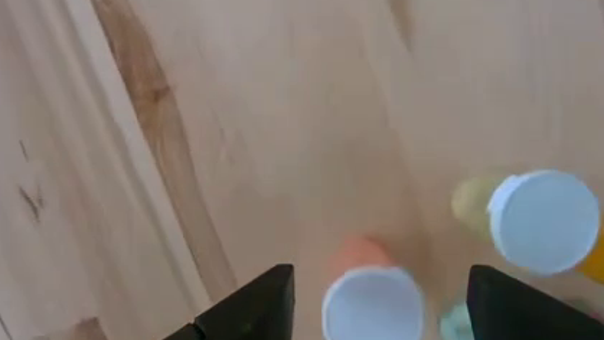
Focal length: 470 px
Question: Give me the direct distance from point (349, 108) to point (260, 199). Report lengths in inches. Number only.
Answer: 2.0

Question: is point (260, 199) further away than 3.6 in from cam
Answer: yep

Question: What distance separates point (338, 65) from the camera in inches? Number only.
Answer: 7.2

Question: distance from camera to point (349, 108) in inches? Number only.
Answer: 7.2

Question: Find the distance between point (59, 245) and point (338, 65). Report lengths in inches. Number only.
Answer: 5.2

